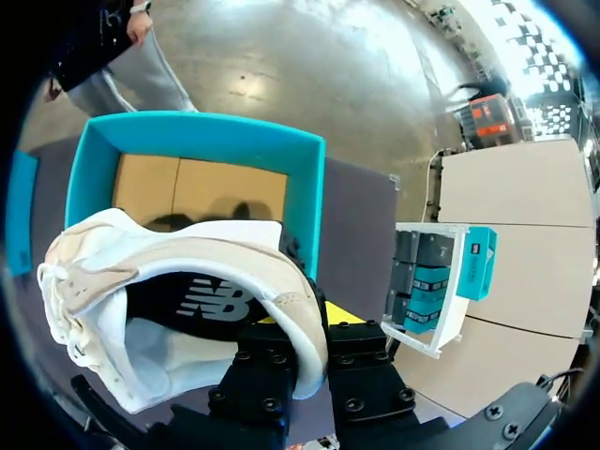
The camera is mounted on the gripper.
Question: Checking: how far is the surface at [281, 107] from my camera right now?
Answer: The camera's distance to the surface at [281, 107] comes out to 1148 millimeters.

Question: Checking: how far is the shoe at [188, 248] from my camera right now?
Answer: The camera's distance to the shoe at [188, 248] comes out to 71 millimeters.

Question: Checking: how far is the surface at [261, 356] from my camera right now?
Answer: The camera's distance to the surface at [261, 356] comes out to 67 millimeters.

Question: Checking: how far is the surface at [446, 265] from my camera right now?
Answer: The camera's distance to the surface at [446, 265] comes out to 1184 millimeters.

